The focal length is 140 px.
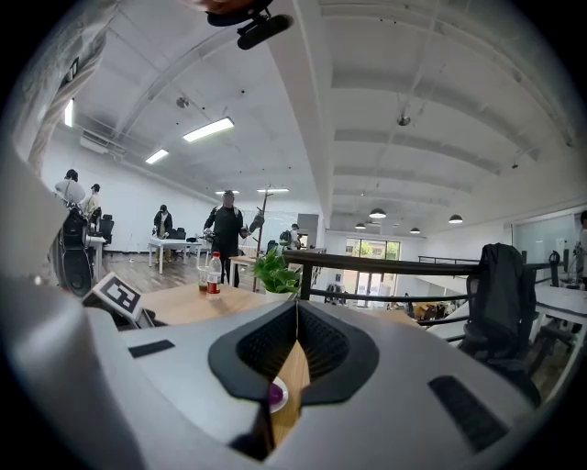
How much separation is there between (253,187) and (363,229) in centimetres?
506.7

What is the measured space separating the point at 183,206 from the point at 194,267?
9.656 ft

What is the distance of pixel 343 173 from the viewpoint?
12.645ft

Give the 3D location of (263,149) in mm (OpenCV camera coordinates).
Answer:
(-947, -2322, 3442)

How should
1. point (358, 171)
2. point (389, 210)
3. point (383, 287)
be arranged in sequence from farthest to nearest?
1. point (389, 210)
2. point (383, 287)
3. point (358, 171)

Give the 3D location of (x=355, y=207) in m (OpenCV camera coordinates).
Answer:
(2.464, -1.084, 5.665)

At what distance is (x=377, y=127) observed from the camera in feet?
7.250

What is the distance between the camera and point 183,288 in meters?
0.551

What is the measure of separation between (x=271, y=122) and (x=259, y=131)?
1.471 ft

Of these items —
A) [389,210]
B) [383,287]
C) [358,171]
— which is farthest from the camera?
[389,210]

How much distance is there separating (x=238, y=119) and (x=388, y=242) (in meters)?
6.615

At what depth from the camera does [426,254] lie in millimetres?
4860

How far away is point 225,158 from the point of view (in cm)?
382.9

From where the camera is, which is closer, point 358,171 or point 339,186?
point 358,171

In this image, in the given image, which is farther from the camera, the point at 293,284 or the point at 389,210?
the point at 389,210

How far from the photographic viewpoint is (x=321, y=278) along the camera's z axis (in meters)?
4.138

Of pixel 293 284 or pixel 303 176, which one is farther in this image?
pixel 303 176

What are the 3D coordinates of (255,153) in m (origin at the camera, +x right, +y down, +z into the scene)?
(-1.244, -2.324, 3.650)

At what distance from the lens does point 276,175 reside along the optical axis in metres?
4.829

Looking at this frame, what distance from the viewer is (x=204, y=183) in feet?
17.215

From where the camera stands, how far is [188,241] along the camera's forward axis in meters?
3.117

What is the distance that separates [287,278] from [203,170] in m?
5.845

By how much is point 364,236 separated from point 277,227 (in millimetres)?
3688
